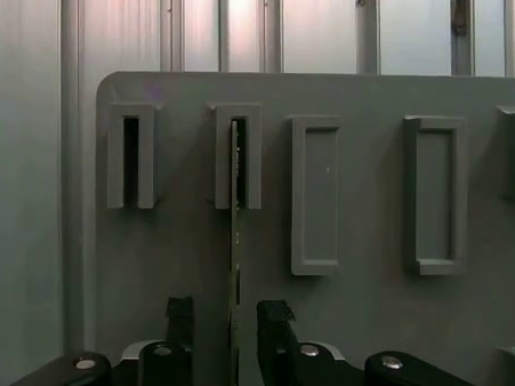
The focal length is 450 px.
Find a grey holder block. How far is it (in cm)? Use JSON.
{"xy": [251, 155], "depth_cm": 15.4}
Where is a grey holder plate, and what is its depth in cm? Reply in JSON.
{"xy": [370, 320], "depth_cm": 17.5}
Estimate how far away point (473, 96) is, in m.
0.177
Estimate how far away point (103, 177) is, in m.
0.171
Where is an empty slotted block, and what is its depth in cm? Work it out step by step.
Position in the image: (129, 158)
Edges: (131, 104), (131, 203)
Size in the image = 203 − 104 = 99 px
Actual size ≈ 3.4 cm
Depth = focal length × actual size / size in the image = 450 × 3.4 / 99 = 15.5 cm
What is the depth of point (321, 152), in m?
0.166
